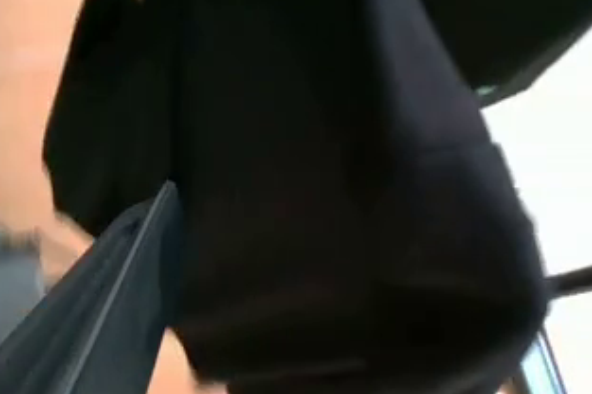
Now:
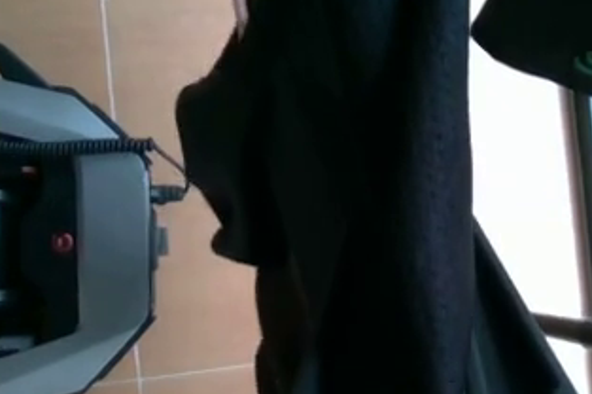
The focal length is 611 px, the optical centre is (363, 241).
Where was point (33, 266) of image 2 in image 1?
out of view
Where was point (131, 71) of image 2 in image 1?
[4, 178]
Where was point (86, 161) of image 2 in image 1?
out of view
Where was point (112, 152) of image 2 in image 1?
out of view
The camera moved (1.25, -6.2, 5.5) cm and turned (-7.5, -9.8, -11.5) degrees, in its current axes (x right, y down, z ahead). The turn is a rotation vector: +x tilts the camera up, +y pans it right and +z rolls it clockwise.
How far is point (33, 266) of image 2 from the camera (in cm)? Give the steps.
In image 1: out of view, so can't triangulate
Estimated depth ≈ 101.6 cm
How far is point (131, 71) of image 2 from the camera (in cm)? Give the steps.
In image 1: (4, 178)
Lens distortion: small
Without the rotation = (4, 178) rotated by (7.5, 9.8, 11.5) degrees = (150, 47)
Disparity in y = 47 − 71 = -24 px
Pixels from centre = 47 − 241 = -194 px
Depth = (focal length × move down − pixels from centre × move ahead) ÷ disparity = (611 × (-6.2) − (-194) × 5.5) ÷ (-24) = (-3788.2 − (-1067)) ÷ (-24) = -2721.2 ÷ (-24) = 113.4 cm
